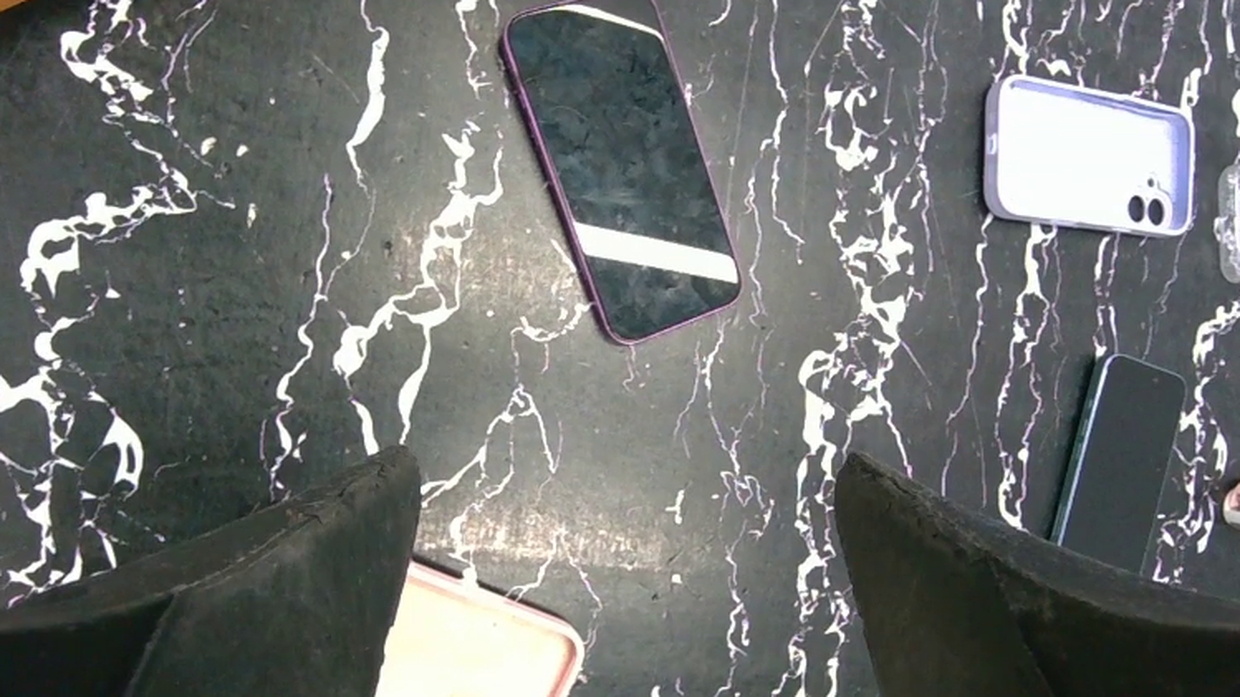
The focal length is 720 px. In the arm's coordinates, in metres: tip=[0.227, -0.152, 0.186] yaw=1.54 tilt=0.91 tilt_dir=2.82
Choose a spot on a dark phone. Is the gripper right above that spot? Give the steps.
Dark phone: pixel (1133, 408)
Spot straight below the gripper: (494, 416)
Offset right in the image ≈ 0.374 m
Offset up in the image ≈ 0.000 m
Image right, in the arm's axes = (cos(yaw), sin(yaw)) = (cos(1.54), sin(1.54)) = (0.031, 1.000)
Image up, in the arm's axes = (-sin(yaw), cos(yaw)) = (-1.000, 0.031)
Move = offset right * image right + offset up * image up = 0.374 * (0.031, 1.000) + 0.000 * (-1.000, 0.031) = (0.012, 0.374) m
New position = tip + move = (0.227, -0.152) + (0.012, 0.374) = (0.239, 0.222) m
Distance to move = sqrt(0.012^2 + 0.374^2) = 0.374 m
Lined up (within 0.02 m)? 0.374 >= 0.02, so no
